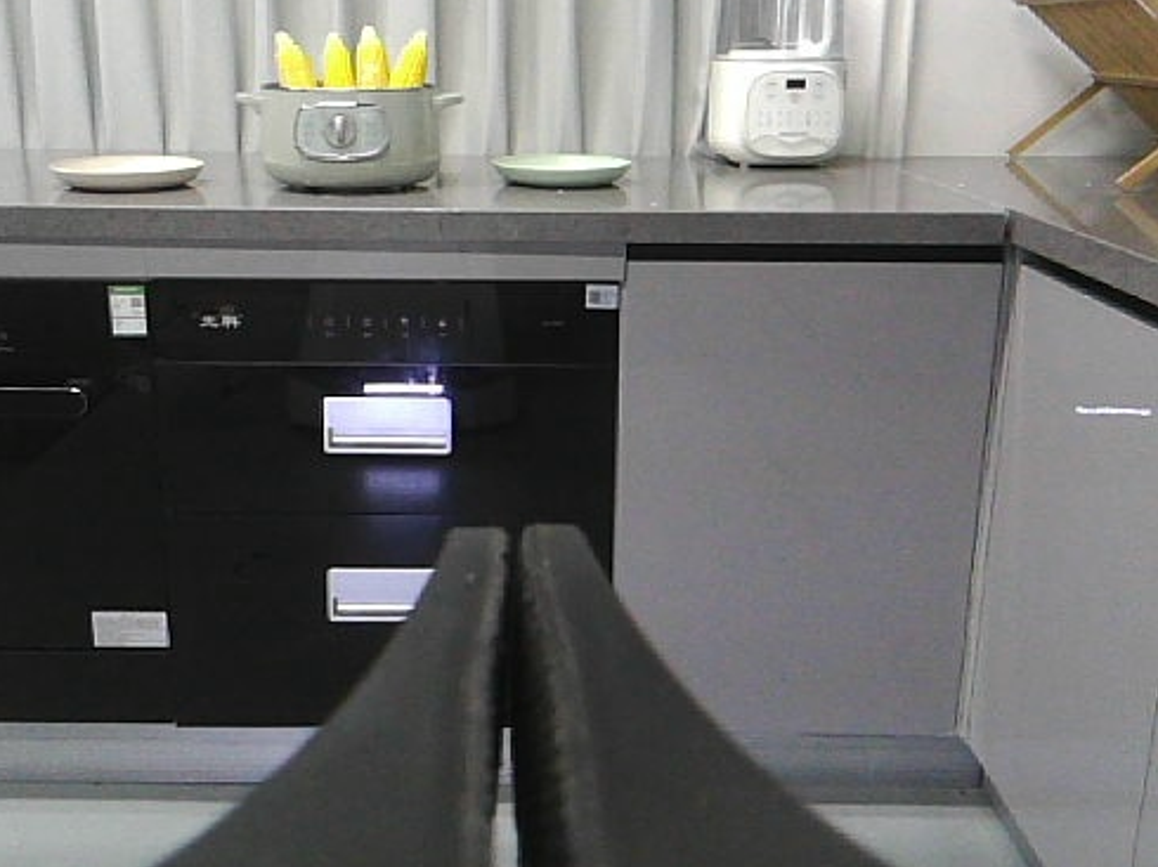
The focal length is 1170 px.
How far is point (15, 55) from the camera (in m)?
2.04
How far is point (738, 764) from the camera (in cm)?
7.6
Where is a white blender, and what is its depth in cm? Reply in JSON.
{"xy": [778, 67], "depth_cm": 179.4}
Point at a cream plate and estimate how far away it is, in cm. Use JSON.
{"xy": [95, 173], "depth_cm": 151.8}
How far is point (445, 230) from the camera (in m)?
1.43
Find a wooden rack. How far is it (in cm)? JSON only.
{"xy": [1140, 48], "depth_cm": 166.2}
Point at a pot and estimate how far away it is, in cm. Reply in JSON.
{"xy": [324, 138], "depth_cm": 148.9}
